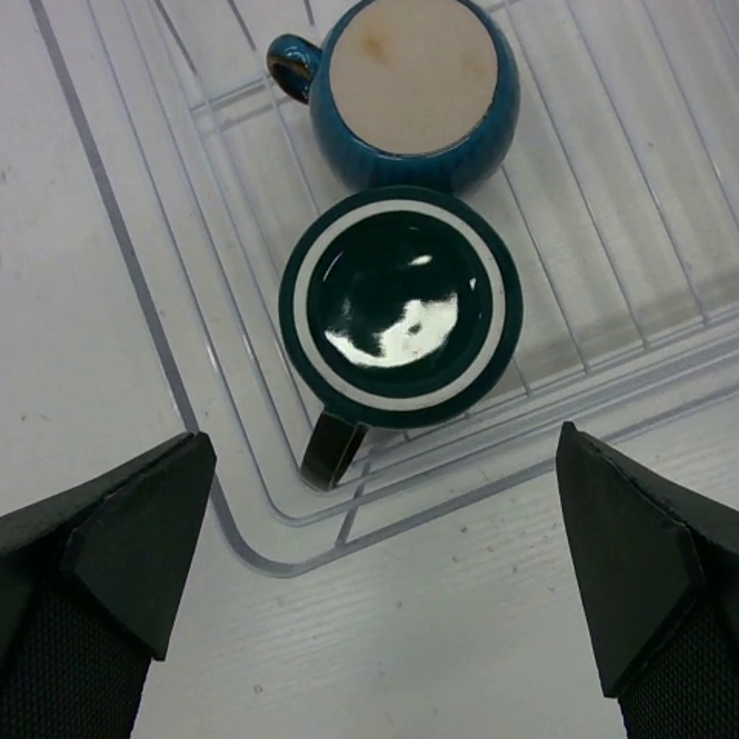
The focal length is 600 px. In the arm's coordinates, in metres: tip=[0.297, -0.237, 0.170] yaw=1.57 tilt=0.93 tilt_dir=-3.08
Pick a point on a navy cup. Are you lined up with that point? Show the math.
Navy cup: at (410, 93)
Going straight down, the gripper lands at: (417, 449)
Gap right in the picture ≈ 0.003 m
Gap up in the picture ≈ 0.132 m
Picture right, in the arm's axes = (cos(yaw), sin(yaw)) = (cos(1.57), sin(1.57)) = (0.001, 1.000)
Picture up, in the arm's axes = (-sin(yaw), cos(yaw)) = (-1.000, 0.001)
Move = gap right × picture right + gap up × picture up = 0.003 × (0.001, 1.000) + 0.132 × (-1.000, 0.001) = (-0.132, 0.003) m
Target = tip + move = (0.297, -0.237) + (-0.132, 0.003) = (0.165, -0.234) m
Length of the move = √((-0.132)² + 0.003²) = 0.132 m
Lined up (within 0.02 m)? 0.132 ≥ 0.02, so no
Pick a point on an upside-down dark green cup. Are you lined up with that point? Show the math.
Upside-down dark green cup: at (402, 300)
Going straight down, the gripper lands at: (417, 449)
Gap right in the picture ≈ 0.002 m
Gap up in the picture ≈ 0.052 m
Picture right, in the arm's axes = (cos(yaw), sin(yaw)) = (cos(1.57), sin(1.57)) = (0.001, 1.000)
Picture up, in the arm's axes = (-sin(yaw), cos(yaw)) = (-1.000, 0.001)
Move = gap right × picture right + gap up × picture up = 0.002 × (0.001, 1.000) + 0.052 × (-1.000, 0.001) = (-0.052, 0.002) m
Target = tip + move = (0.297, -0.237) + (-0.052, 0.002) = (0.245, -0.235) m
Length of the move = √((-0.052)² + 0.002²) = 0.052 m
Lined up (within 0.02 m)? 0.052 ≥ 0.02, so no
